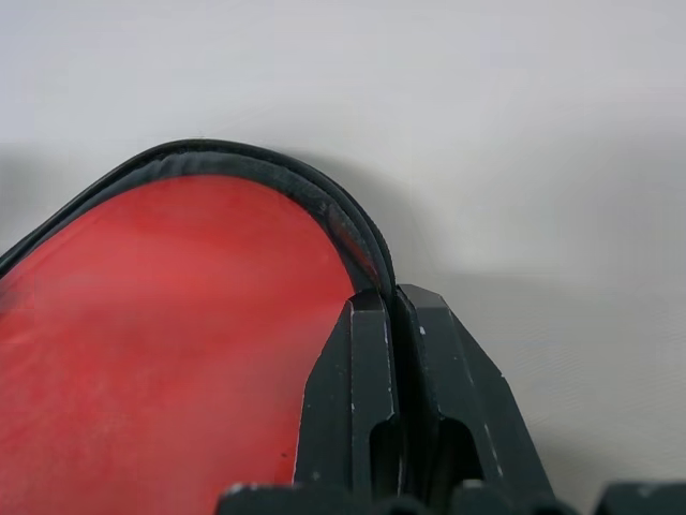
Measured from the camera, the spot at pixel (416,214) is 145 mm away.
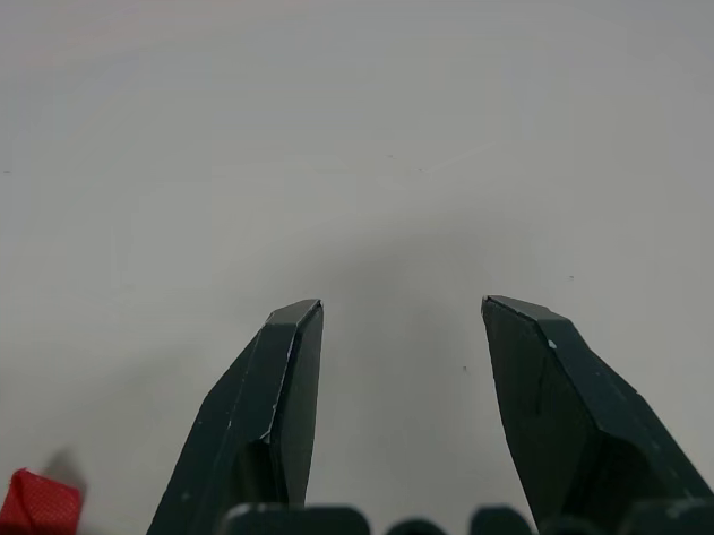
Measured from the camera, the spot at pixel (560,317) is 79 mm away.
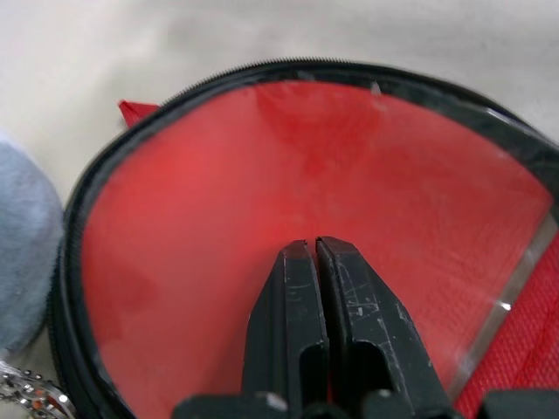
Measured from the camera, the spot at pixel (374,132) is 132 mm away.
